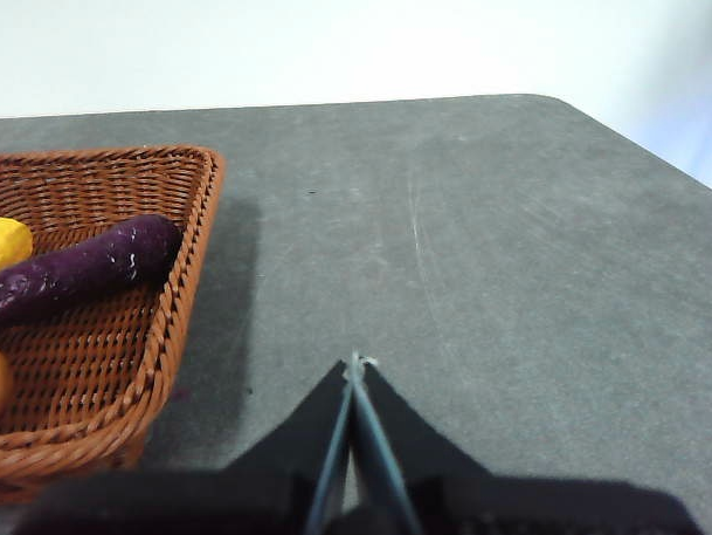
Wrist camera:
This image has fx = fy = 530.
distance camera pixel [695, 375]
Give it in cm.
Answer: 29.6 cm
Depth estimate for pixel [664, 487], please. Give it in cm.
Answer: 23.7 cm
Assess if pixel [345, 280] is at a larger distance from the camera than the basket near [152, 330].
Answer: yes
How far does pixel [498, 14] lie from the point of view of this shot? Give it in cm.
Answer: 69.6 cm
